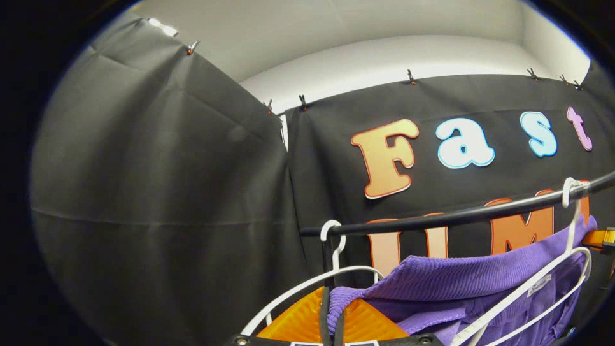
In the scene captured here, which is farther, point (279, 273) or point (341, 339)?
point (279, 273)

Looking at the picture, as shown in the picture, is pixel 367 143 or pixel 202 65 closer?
pixel 202 65

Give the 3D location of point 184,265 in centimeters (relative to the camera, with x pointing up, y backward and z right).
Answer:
(-21.0, -33.3, -27.1)

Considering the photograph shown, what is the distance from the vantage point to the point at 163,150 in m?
0.384

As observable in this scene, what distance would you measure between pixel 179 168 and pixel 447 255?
0.850 metres

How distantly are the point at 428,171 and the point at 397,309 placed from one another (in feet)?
2.102

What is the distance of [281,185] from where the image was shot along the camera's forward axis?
869 millimetres

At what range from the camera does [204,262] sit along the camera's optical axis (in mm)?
385

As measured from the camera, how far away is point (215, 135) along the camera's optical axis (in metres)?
0.576

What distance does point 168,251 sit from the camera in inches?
12.36

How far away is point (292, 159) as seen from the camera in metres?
0.964

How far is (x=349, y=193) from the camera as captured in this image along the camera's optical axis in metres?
0.761

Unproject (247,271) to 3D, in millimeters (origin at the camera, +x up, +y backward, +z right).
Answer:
(-305, -489, -177)

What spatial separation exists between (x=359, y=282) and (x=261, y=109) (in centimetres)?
98.1

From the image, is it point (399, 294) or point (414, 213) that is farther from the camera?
point (414, 213)

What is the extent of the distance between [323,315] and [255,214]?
57.9 cm

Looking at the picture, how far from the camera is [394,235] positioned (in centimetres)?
64.0
